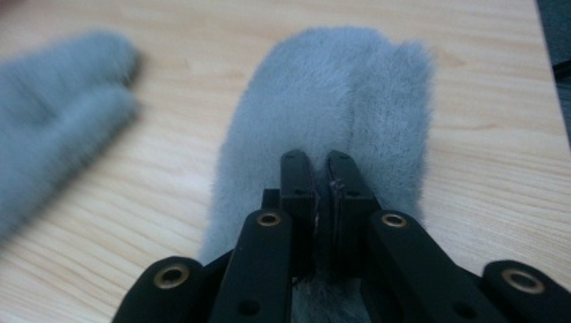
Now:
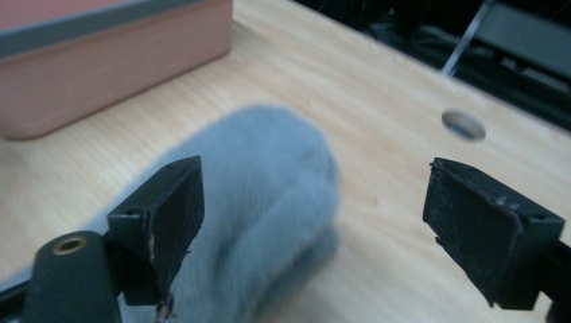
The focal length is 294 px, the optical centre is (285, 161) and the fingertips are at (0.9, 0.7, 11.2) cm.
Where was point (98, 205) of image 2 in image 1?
out of view
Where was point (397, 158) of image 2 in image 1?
[211, 25]
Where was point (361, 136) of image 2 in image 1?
[173, 19]
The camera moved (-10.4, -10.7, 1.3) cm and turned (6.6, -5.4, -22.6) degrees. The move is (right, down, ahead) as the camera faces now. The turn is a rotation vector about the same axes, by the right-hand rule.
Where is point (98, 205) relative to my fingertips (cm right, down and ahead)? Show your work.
Same point in image 1: out of view, so can't triangulate
Estimated depth: about 21.1 cm
Right of the camera = (x - centre x) * depth / focal length = (98 - 285) * 21.1 / 294 = -13.4 cm
Down from the camera = (y - centre y) * depth / focal length = (205 - 161) * 21.1 / 294 = 3.2 cm
Offset = (right, down, depth) - fingertips = (-13.4, 3.2, 21.1) - (0.9, 0.7, 11.2) = (-14.3, 2.5, 9.9) cm
Between the fingers? no
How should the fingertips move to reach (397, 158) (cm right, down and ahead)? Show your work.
Same point in image 1: (211, 25)
Lens distortion: small
Corrected for the turn = (211, 25) rotated by (-6.6, 5.4, 22.6) degrees = (290, 53)
Shift in x = 290 - 397 = -107 px
Pixels from centre = 290 - 285 = 5 px
Depth = (focal length * move right - pixels from centre * move ahead) / shift = (294 * (-10.4) - 5 * 1.3) / (-107) = (-3057.6 - 6.5) / (-107) = -3064.1 / (-107) = 28.6 cm
Right of the camera: about 11.1 cm
Down from the camera: about -0.3 cm
Offset = (right, down, depth) - fingertips = (11.1, -0.3, 28.6) - (0.9, 0.7, 11.2) = (10.2, -1.0, 17.4) cm
Between the fingers? no
